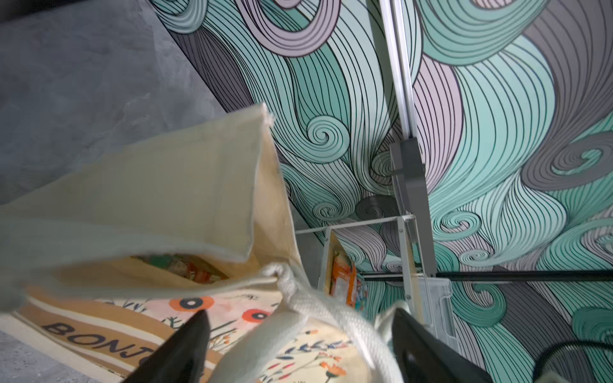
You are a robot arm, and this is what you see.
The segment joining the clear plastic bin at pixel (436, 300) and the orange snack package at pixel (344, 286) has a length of 57.5 centimeters.
